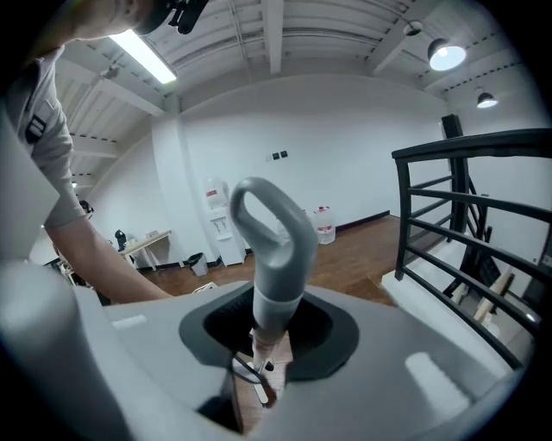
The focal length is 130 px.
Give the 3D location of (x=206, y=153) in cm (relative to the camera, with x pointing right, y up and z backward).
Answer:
(-102.9, 98.9, -175.7)

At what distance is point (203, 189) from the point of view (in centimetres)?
185.0

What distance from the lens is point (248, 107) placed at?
1.594 m

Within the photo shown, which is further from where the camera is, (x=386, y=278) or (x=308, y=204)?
(x=308, y=204)

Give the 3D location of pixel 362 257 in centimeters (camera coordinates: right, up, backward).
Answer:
(98.8, -43.5, -125.2)

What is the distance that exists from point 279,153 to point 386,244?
6.132ft

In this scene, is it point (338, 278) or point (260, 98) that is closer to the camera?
point (338, 278)

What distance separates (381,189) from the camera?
1.866 m

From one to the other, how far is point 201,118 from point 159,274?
115.40 inches

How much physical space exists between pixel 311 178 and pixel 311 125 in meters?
0.819

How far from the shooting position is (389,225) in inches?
65.32

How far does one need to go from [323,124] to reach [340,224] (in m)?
1.603

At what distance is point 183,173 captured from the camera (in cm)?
161.7

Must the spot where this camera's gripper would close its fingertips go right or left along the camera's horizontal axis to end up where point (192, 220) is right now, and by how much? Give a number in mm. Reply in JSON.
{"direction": "left", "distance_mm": 1194}

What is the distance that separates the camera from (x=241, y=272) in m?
1.627

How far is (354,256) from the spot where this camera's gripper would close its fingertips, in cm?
157.0

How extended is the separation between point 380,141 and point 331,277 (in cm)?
232.7

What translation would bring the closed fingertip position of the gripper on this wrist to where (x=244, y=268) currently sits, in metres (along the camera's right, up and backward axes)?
(-0.395, -0.644, -1.607)

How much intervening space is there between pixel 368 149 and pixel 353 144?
0.306 meters

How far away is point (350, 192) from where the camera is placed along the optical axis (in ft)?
6.209

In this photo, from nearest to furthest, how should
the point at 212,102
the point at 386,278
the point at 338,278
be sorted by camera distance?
the point at 386,278 < the point at 338,278 < the point at 212,102

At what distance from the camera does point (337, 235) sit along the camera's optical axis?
6.260 feet

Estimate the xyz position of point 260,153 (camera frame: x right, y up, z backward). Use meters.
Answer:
(-0.197, 0.939, -1.781)

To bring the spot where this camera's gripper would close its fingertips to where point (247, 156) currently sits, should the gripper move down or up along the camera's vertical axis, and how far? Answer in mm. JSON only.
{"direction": "up", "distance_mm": 959}

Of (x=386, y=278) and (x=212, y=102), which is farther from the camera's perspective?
(x=212, y=102)

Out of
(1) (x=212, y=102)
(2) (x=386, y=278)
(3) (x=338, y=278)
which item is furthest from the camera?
(1) (x=212, y=102)

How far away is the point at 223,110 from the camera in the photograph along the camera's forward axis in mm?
1596
